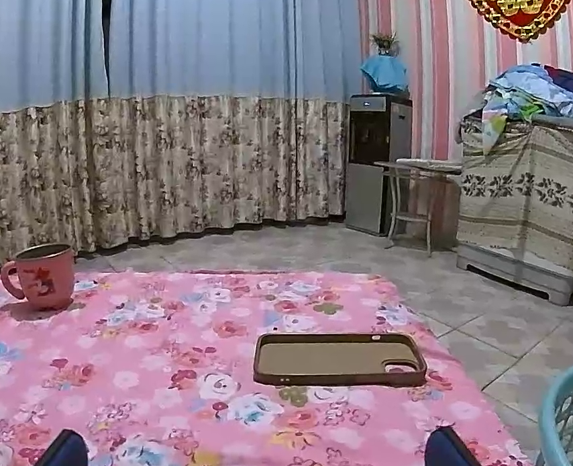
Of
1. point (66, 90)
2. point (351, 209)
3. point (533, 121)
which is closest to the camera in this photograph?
point (533, 121)

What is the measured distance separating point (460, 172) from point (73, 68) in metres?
2.343

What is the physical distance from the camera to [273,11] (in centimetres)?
270.3

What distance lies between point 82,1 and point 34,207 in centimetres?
127.4

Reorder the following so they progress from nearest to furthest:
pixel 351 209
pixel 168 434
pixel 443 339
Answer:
pixel 168 434, pixel 443 339, pixel 351 209

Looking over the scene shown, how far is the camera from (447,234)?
260.4 centimetres

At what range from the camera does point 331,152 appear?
316.1cm

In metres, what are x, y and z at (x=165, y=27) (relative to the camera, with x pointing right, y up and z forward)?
(-0.721, 1.332, 2.322)

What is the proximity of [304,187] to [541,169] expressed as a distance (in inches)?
69.10

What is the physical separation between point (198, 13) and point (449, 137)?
186.8cm

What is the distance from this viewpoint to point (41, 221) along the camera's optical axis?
211.8 cm

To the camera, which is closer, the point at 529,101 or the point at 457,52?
the point at 529,101

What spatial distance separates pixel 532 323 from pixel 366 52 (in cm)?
249.8

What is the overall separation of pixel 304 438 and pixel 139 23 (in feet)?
8.585

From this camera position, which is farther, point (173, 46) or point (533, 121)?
point (173, 46)

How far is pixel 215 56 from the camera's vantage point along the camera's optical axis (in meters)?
2.556

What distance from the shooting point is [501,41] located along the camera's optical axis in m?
2.224

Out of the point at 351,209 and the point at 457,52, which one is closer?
the point at 457,52

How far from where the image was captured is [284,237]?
2.807 meters

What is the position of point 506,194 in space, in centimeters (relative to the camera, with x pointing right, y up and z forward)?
(114.0, 24.3, 194.3)

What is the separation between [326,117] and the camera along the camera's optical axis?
10.113 feet

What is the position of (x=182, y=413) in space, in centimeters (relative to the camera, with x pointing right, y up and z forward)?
(-7.4, -12.9, 27.1)

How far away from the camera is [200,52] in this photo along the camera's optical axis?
2492 mm
